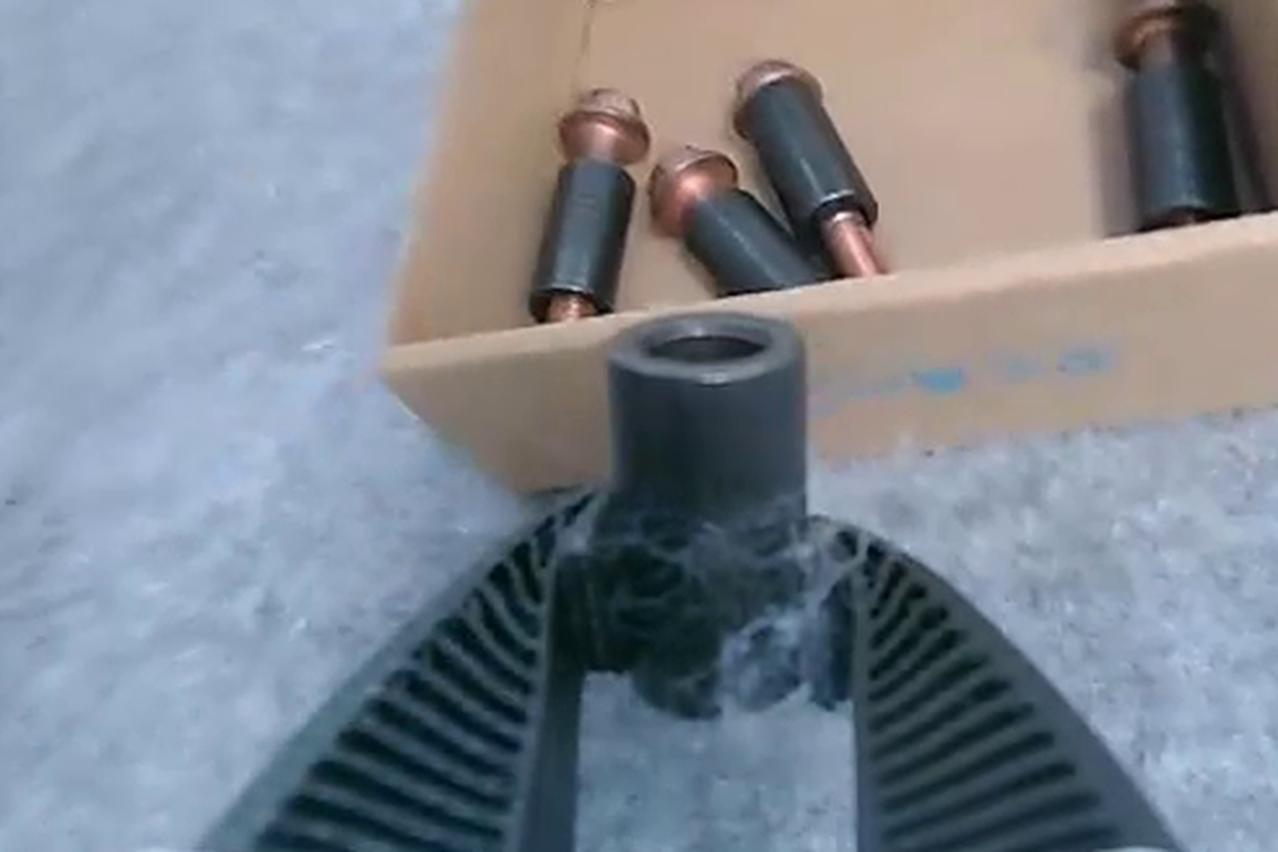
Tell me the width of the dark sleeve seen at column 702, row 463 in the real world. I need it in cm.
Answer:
I'd say 1.6 centimetres.
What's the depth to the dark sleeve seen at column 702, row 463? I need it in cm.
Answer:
That's 9.3 centimetres.
